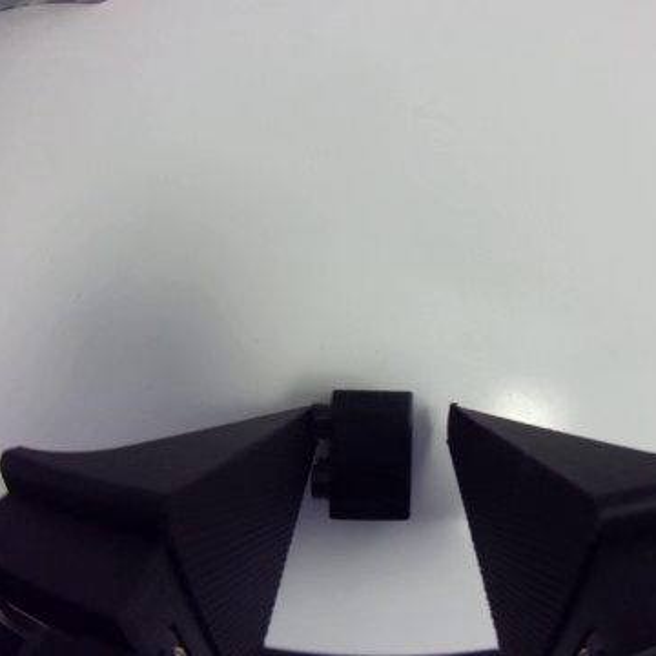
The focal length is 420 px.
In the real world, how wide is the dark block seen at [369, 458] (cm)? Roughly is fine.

about 2cm

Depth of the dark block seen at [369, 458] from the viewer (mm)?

about 107mm

